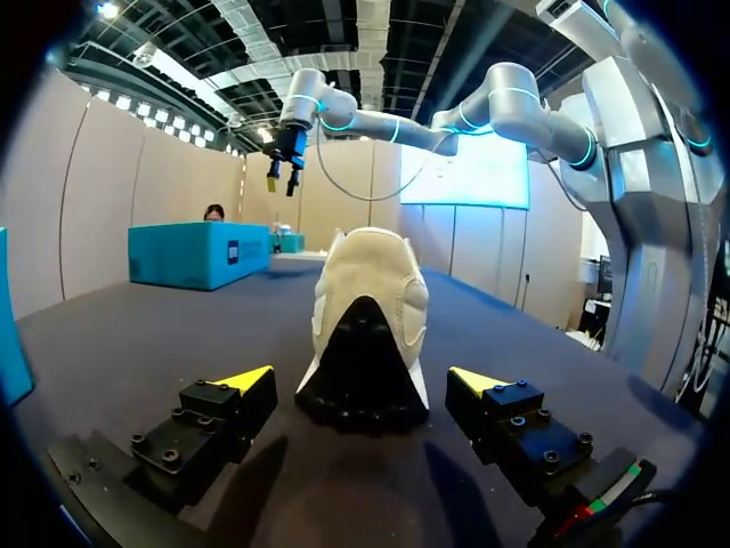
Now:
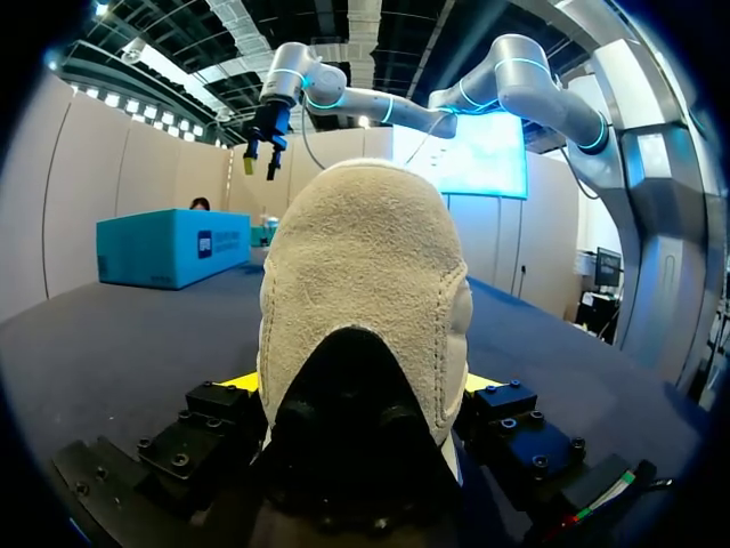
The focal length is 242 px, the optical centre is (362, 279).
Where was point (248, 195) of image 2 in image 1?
[261, 203]
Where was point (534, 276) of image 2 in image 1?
[538, 285]
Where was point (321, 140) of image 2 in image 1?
[332, 152]
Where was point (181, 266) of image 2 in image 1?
[214, 271]
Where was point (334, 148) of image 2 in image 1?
[345, 162]
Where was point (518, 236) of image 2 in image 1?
[522, 245]
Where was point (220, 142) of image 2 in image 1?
[231, 147]
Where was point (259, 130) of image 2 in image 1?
[280, 152]
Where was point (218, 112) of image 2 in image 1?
[229, 118]
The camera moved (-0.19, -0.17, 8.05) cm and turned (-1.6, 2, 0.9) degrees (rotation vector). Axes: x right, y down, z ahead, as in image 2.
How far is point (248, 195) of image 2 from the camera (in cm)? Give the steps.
Match in image 1: (261, 203)
Lens distortion: too large to triangulate
Depth by eye ≈ 235.6 cm
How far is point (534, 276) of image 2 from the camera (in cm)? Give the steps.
Match in image 1: (538, 285)
Lens distortion: too large to triangulate
Depth by eye ≈ 205.0 cm
